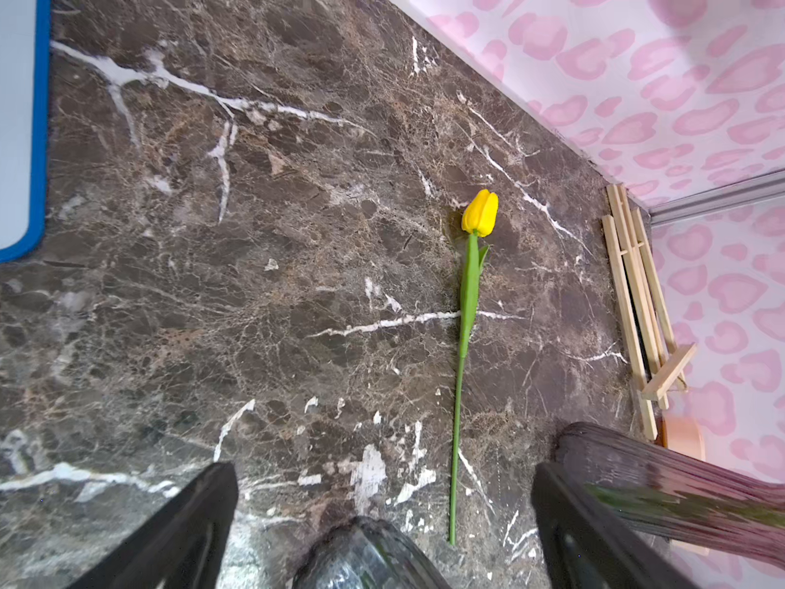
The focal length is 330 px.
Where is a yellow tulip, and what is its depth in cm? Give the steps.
Pixel: (484, 207)
Edges: (475, 231), (488, 190)
Size in the image = √((488 − 475)² + (231 − 190)²) = 43 px
True size ≈ 4.2 cm
Distance = focal length × true size ÷ size in the image = 330 × 4.2 ÷ 43 = 32.2 cm
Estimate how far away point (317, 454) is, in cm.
24.9
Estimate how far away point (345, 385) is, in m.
0.267
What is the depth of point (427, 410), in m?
0.310
